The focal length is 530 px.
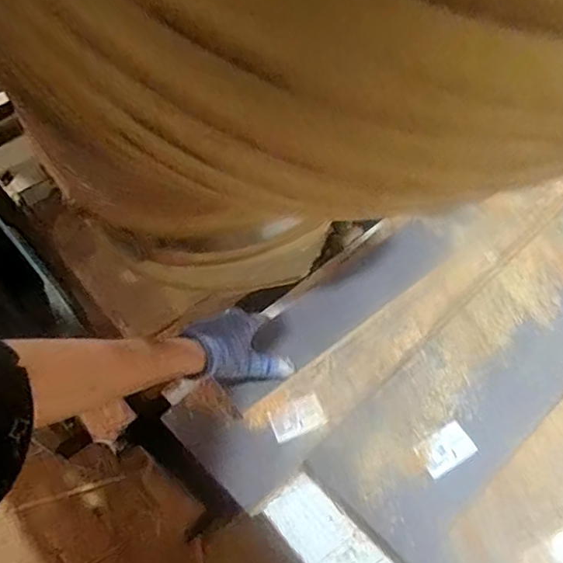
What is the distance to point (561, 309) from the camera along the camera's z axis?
0.635m

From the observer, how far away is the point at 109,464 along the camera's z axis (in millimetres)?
1493

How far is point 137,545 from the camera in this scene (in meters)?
1.361

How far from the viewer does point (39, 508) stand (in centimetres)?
148.7

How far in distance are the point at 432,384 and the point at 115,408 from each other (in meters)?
0.463

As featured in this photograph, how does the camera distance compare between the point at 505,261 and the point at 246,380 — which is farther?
the point at 505,261

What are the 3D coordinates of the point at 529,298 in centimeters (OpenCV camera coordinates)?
(31.8, 2.4, 65.1)

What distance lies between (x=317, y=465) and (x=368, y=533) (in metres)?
0.088

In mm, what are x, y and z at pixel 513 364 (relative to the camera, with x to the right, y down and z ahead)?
(277, 101, 602)

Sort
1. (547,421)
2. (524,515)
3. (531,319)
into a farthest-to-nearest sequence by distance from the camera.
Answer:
(531,319)
(547,421)
(524,515)

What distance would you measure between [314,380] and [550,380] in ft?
0.904

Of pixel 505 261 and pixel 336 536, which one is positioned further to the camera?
pixel 505 261

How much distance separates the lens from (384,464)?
55.4 centimetres

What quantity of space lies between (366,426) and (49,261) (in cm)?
64.9

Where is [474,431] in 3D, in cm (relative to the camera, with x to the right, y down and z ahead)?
(21.6, 16.9, 56.4)

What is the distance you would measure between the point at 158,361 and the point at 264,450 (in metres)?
0.169

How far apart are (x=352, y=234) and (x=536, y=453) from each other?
0.408m

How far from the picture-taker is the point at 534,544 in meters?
0.490

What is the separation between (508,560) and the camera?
1.592 feet

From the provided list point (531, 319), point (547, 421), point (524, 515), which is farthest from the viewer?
point (531, 319)

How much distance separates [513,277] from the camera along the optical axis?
0.671 m

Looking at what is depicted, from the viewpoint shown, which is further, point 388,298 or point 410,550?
point 388,298

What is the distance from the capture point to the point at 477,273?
0.677 metres
